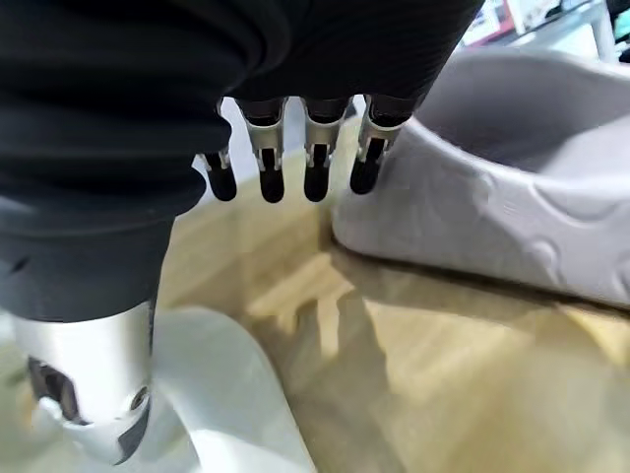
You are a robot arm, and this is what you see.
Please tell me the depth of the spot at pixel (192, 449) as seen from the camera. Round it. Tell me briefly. The distance between the lens and the spot at pixel (192, 449) is 13 centimeters.
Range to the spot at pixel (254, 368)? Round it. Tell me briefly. The spot at pixel (254, 368) appears at a camera distance of 15 centimeters.
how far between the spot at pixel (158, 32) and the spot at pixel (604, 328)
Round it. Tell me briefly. Between the spot at pixel (158, 32) and the spot at pixel (604, 328), the distance is 21 centimeters.
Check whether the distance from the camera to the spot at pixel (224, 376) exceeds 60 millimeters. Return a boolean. true
